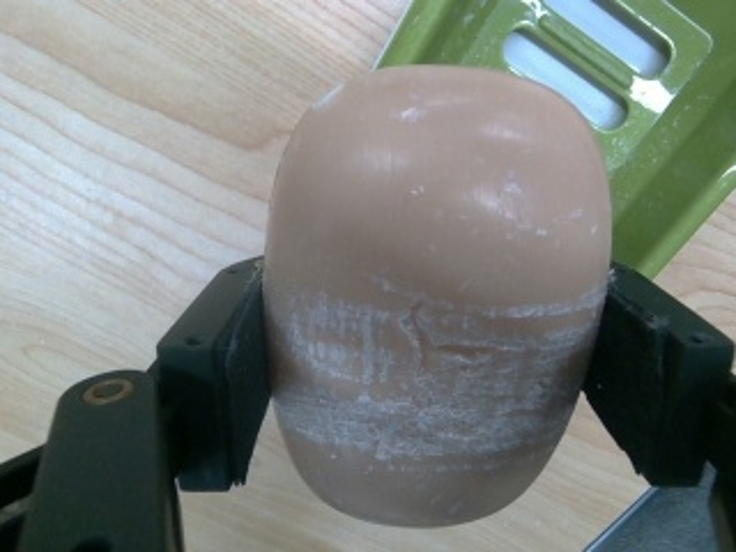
Quick one: depth of the peach-coloured soap bar at <438, 286>?
1. 11.1 centimeters
2. 6.7 centimeters
3. 18.5 centimeters
Answer: 2. 6.7 centimeters
What's the distance to the spot at <399, 159> from the camera position?
1. 6.4 centimeters
2. 9.9 centimeters
Answer: 1. 6.4 centimeters
Depth to the green slotted soap dish at <714, 104>, please.
1. 51.2 centimeters
2. 25.8 centimeters
3. 13.0 centimeters
4. 101.6 centimeters
Answer: 3. 13.0 centimeters
